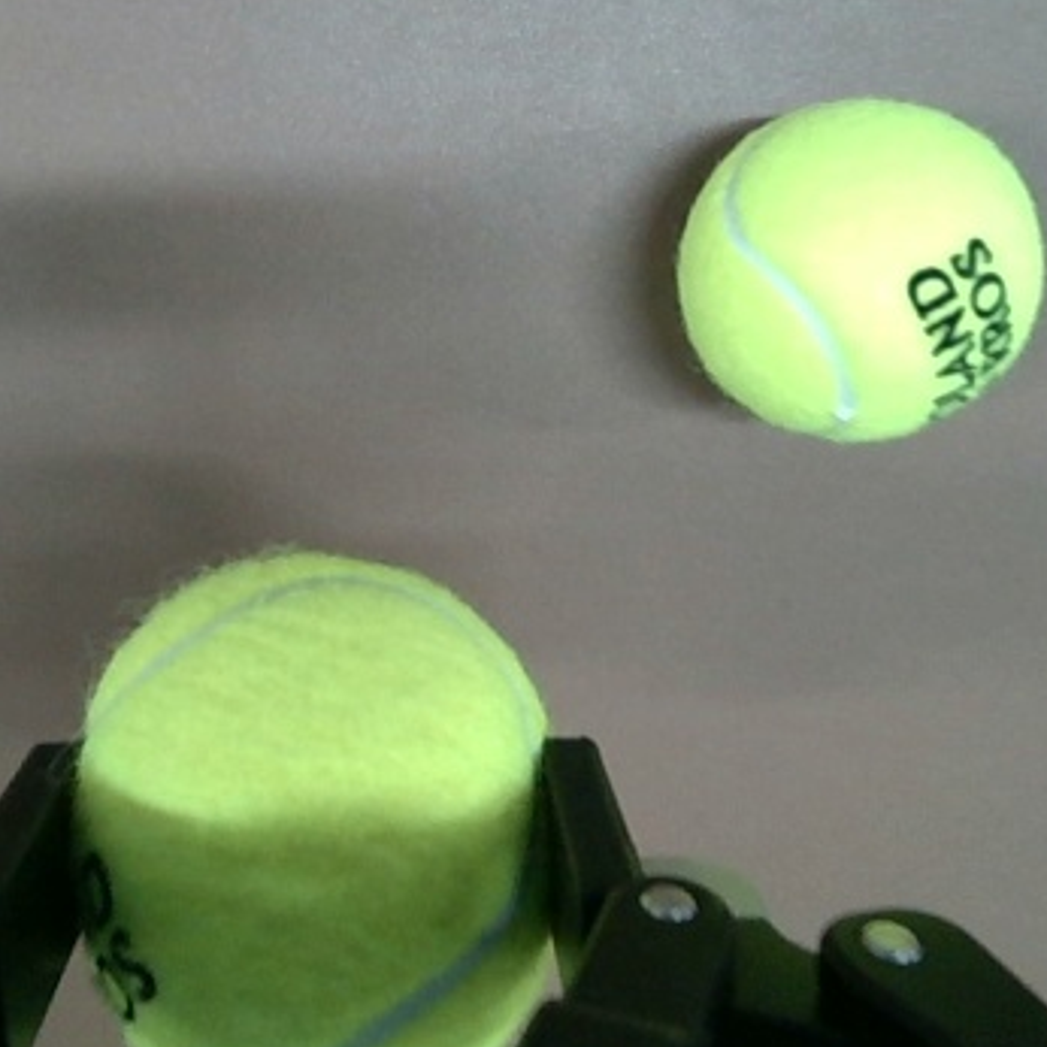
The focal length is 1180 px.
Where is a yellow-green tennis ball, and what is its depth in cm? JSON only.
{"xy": [313, 906], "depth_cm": 12.5}
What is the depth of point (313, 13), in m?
0.251
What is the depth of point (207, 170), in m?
0.257
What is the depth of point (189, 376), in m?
0.266
